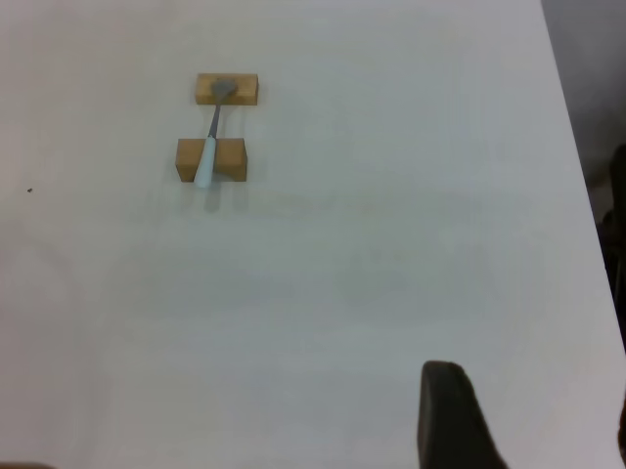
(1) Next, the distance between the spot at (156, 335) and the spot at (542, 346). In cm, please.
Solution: 31
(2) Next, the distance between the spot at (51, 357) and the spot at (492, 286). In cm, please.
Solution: 37
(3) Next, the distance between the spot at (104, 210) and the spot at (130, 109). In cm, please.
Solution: 12
